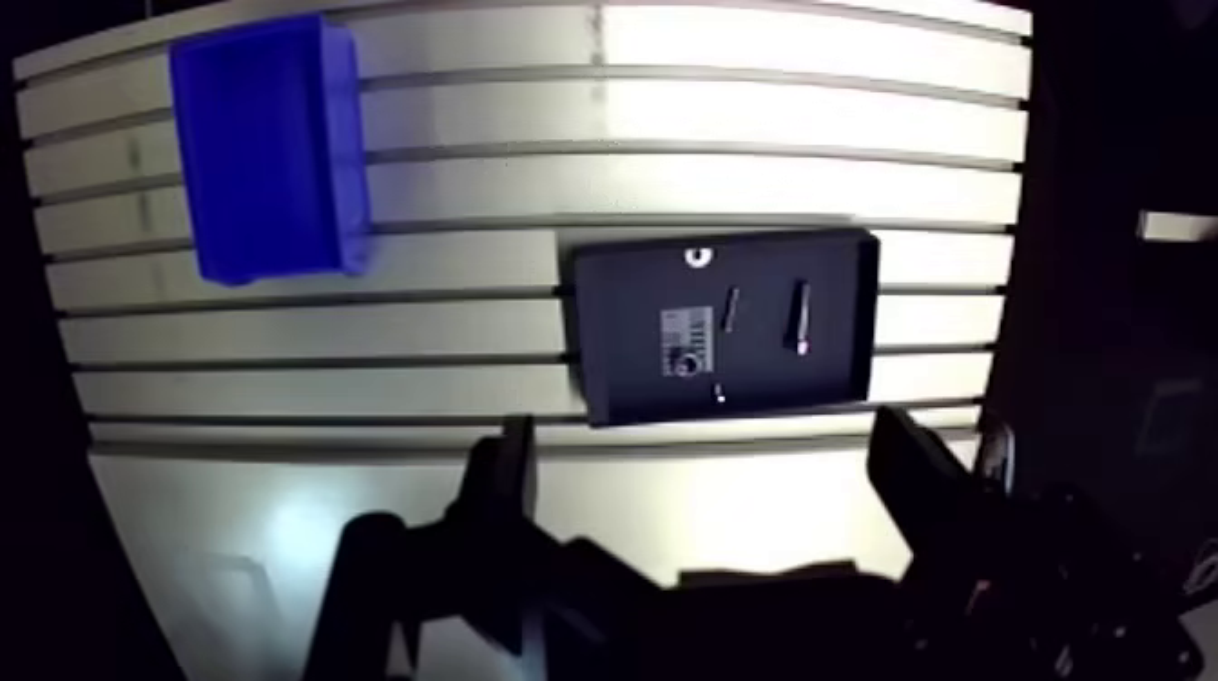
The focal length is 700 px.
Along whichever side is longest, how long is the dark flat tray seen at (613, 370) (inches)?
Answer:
8.8 inches.
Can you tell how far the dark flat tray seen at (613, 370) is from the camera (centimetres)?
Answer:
49.6 centimetres.
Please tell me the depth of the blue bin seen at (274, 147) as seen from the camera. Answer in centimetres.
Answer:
43.0 centimetres.
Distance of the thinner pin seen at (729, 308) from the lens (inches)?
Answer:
18.8 inches.
